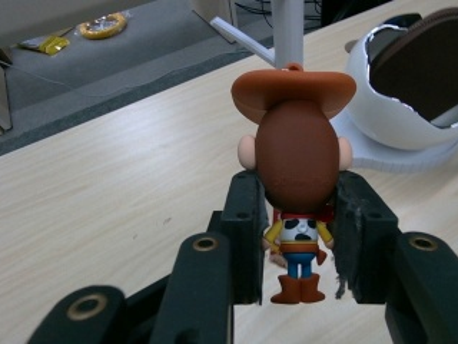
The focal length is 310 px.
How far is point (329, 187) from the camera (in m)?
0.096
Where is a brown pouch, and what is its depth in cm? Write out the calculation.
Pixel: (444, 60)
Endpoints: (419, 21), (453, 106)
Apparent span = √((453 - 419)² + (106 - 21)²) = 92 px
True span ≈ 8.6 cm
Depth = focal length × true span / apparent span = 310 × 8.6 / 92 = 29.0 cm
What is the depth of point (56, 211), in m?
0.326
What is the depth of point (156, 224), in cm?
30.7
